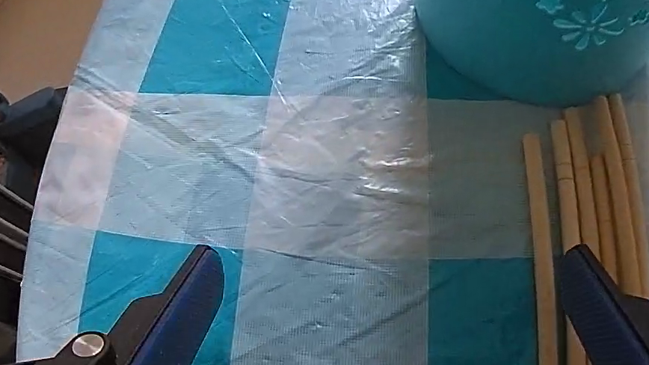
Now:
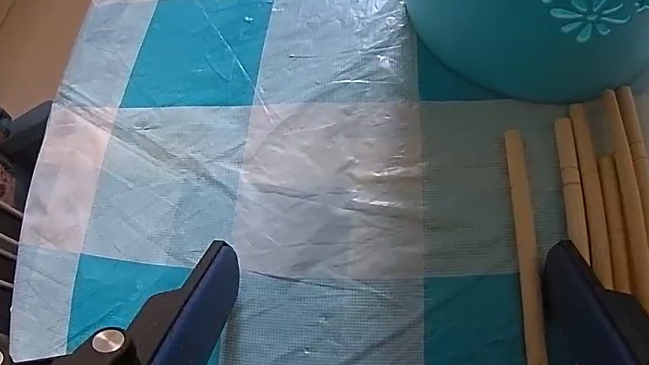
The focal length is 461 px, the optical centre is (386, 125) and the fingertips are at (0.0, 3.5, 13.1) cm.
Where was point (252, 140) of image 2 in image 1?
[269, 128]
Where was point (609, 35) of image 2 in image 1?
[604, 45]
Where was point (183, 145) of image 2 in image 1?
[202, 130]
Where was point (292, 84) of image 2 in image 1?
[308, 78]
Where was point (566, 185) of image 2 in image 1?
[560, 179]
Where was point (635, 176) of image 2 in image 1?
[624, 175]
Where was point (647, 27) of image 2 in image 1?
[639, 39]
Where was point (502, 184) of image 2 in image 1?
[500, 177]
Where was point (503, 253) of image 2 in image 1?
[500, 239]
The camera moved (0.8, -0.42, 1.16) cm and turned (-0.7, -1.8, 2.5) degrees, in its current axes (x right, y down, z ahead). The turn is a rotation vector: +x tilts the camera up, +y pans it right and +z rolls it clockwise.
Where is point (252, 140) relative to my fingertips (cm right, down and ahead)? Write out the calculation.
Match in image 1: (269, 128)
Lens distortion: small
With the camera's turn undone = (269, 128) rotated by (0.7, 1.8, -2.5) degrees = (284, 127)
Parallax in x = 284 − 252 = 32 px
Pixels from centre = 284 − 386 = -102 px
Depth = (focal length × move right − pixels from centre × move ahead) ÷ parallax = (461 × 0.8 − (-102) × 1.16) ÷ 32 = (368.8 − (-118.32)) ÷ 32 = 487.12 ÷ 32 = 15.2 cm
Right of the camera ≈ -4.6 cm
Down from the camera ≈ 0.5 cm
Offset = (right, down, depth) − fingertips = (-4.6, 0.5, 15.2) − (0.0, 3.5, 13.1) = (-4.6, -3.0, 2.1) cm
Would closing now pinch that exact spot? no
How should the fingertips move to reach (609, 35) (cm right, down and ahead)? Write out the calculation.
Match in image 1: (604, 45)
Lens distortion: too large to triangulate
Estimated depth ≈ 11.2 cm
Right of the camera ≈ 6.0 cm
Down from the camera ≈ -2.4 cm
Offset = (right, down, depth) − fingertips = (6.0, -2.4, 11.2) − (0.0, 3.5, 13.1) = (6.0, -5.9, -1.9) cm
Would closing now pinch that exact spot? no
